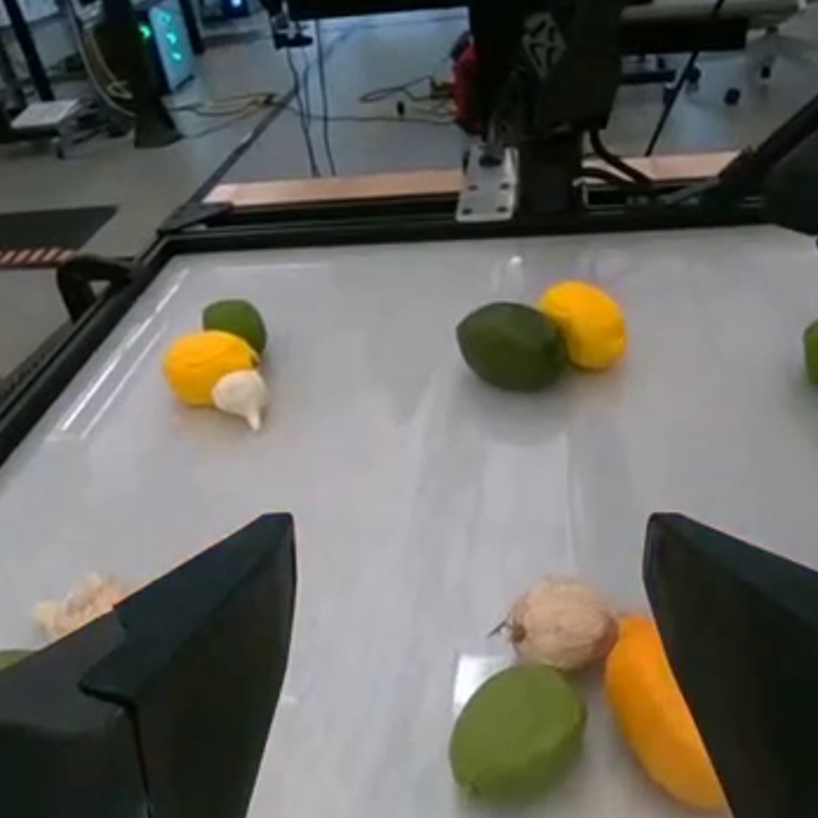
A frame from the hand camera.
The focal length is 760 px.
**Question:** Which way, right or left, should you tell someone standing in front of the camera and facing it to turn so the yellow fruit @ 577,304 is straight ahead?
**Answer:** left

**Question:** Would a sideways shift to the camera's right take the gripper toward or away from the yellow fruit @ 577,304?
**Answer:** toward

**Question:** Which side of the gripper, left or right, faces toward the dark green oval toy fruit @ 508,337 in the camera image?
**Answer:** right

